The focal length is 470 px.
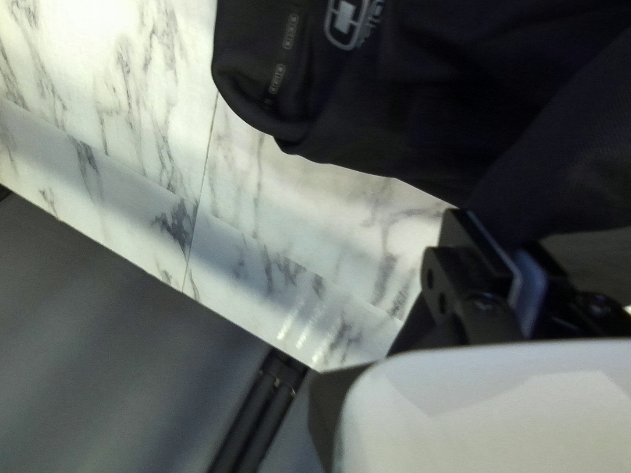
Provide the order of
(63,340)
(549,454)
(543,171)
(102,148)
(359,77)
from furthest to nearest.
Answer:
(63,340) > (102,148) > (359,77) > (543,171) > (549,454)

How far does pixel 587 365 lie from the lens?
0.082 metres

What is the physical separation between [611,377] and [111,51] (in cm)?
40.1

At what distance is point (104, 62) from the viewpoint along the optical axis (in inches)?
15.22

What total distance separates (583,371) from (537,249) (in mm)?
61

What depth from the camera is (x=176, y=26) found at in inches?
13.42

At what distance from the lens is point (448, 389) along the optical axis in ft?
0.254

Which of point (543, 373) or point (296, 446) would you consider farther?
point (296, 446)

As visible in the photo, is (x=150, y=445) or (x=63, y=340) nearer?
(x=150, y=445)

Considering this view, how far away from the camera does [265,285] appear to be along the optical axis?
0.493 meters

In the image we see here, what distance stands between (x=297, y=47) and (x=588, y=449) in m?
0.242

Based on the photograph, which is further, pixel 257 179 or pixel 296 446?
pixel 296 446

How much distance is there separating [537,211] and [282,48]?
0.183 meters

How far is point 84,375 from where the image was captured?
0.505 m

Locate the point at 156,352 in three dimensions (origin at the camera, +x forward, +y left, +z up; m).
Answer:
(0.540, 0.184, -0.134)

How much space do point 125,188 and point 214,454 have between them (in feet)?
0.962

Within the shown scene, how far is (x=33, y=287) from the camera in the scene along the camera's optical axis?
54.1cm

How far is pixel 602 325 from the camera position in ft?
0.374

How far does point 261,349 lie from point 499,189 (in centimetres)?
46.6

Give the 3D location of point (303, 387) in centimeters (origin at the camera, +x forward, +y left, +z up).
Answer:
(56.4, 1.5, -17.8)

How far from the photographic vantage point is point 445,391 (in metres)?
0.077

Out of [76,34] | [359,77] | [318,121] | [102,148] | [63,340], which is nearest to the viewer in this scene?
[359,77]

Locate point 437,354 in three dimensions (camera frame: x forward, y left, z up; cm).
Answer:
(8.4, -2.1, -2.0)
